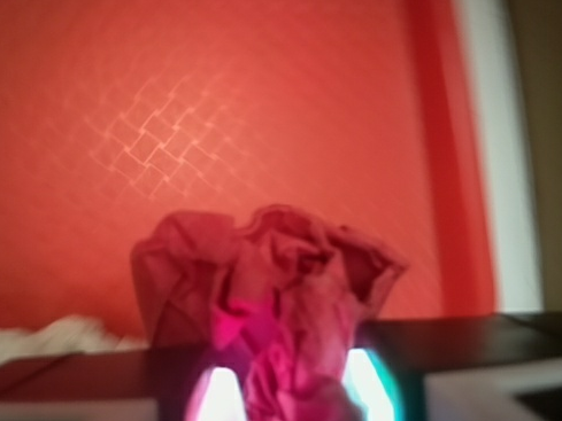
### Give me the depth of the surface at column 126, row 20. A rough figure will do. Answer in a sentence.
From the viewpoint of this photo, the surface at column 126, row 20 is 14 cm away.

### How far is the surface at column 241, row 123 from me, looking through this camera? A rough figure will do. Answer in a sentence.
Judging by eye, the surface at column 241, row 123 is 15 cm from the camera.

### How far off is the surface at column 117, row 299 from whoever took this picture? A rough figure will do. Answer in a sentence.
The depth of the surface at column 117, row 299 is 14 cm.

